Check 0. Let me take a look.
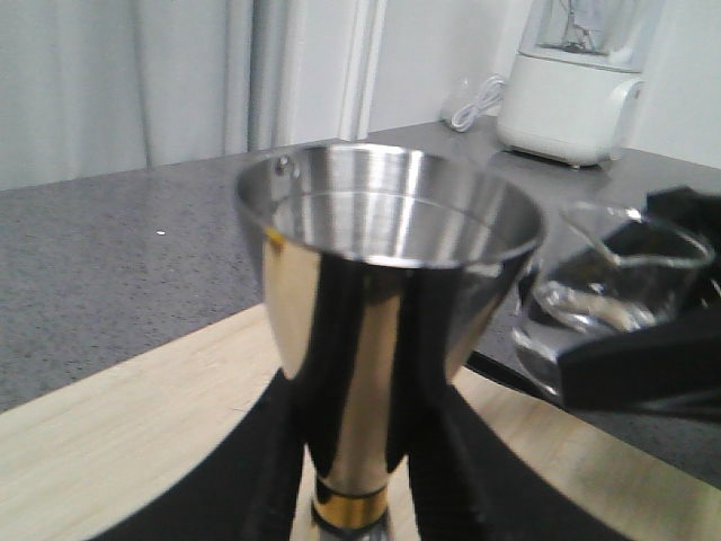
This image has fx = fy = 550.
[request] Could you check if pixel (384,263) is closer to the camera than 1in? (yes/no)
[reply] no
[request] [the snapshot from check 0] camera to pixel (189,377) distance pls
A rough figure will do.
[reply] 12in
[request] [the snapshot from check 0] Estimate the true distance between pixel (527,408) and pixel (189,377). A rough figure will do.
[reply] 7in
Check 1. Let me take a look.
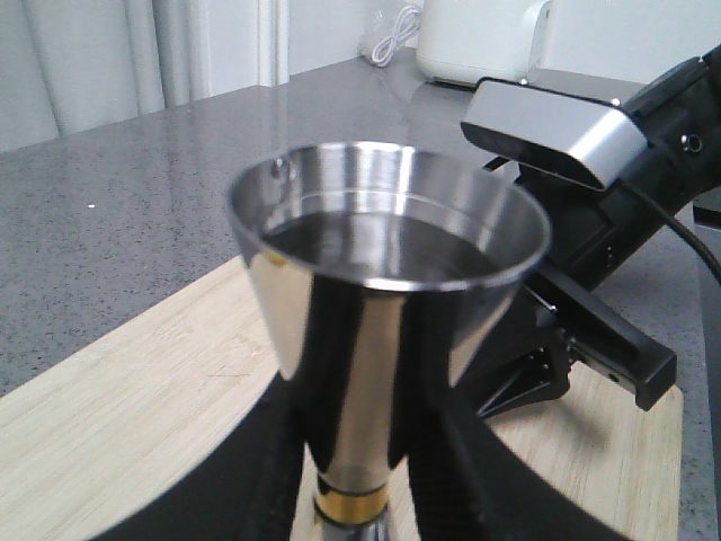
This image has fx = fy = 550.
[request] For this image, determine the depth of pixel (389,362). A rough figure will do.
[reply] 3in
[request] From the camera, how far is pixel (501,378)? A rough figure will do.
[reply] 10in
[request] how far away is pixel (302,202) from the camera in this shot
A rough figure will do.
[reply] 4in
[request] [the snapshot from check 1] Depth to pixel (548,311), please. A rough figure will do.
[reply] 9in
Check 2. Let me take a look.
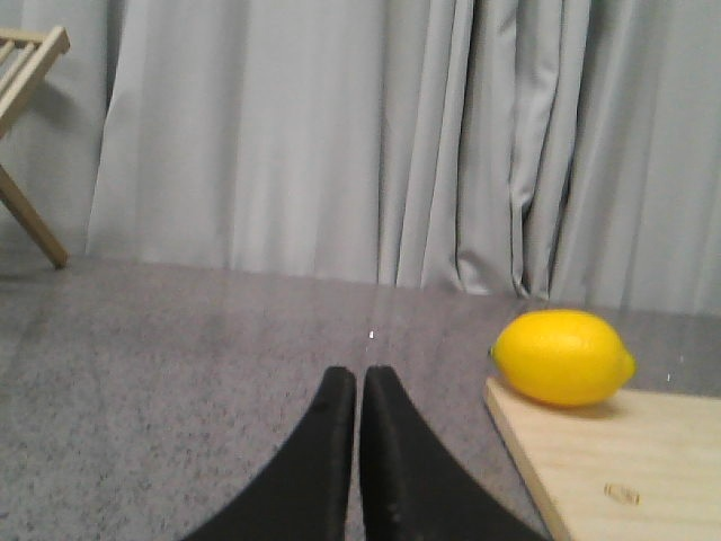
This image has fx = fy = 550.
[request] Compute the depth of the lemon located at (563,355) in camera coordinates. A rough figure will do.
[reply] 14in
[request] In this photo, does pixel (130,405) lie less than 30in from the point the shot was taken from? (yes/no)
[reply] yes
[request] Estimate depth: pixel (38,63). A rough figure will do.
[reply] 22in
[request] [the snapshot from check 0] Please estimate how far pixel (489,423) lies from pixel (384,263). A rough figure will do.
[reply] 10in
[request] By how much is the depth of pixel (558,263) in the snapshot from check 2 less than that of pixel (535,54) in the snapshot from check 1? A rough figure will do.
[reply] 9in
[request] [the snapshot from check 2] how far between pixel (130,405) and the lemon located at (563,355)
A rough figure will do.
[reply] 11in
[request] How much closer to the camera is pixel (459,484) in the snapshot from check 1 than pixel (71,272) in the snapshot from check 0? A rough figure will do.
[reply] 13in
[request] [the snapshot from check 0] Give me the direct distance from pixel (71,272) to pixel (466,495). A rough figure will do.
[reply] 16in
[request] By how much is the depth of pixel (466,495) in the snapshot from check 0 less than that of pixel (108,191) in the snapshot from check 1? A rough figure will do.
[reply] 17in
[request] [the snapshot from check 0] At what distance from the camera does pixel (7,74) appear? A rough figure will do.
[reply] 20in
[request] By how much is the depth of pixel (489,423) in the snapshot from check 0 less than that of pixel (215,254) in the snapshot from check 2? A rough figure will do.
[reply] 17in
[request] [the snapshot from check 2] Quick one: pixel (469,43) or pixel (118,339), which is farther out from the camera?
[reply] pixel (469,43)
